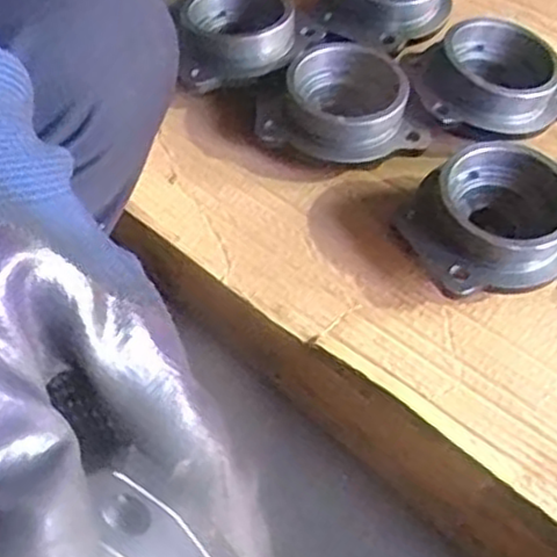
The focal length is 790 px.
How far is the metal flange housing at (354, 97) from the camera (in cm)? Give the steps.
Edges: (253, 130), (430, 131)
Physical size ≈ 13.0 cm
Size in pixels = sqrt((430 - 253)^2 + (131 - 130)^2) = 177 px
Depth = focal length * physical size / size in pixels = 790 * 13.0 / 177 = 58.0 cm
